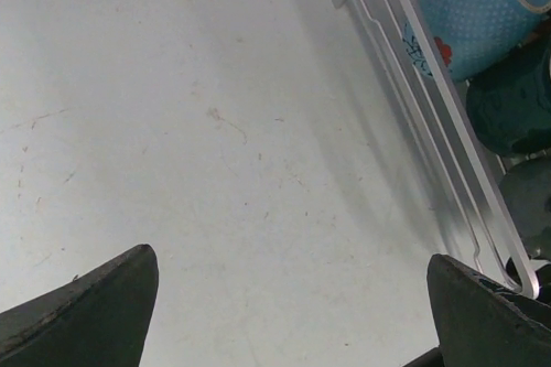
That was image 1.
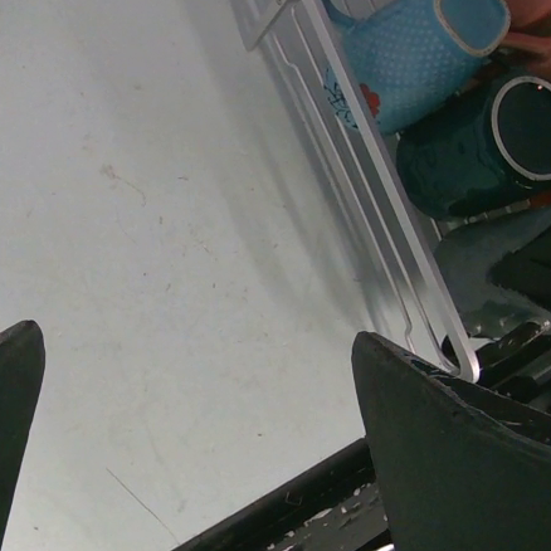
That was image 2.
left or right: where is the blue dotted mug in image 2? right
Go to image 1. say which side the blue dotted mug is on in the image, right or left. right
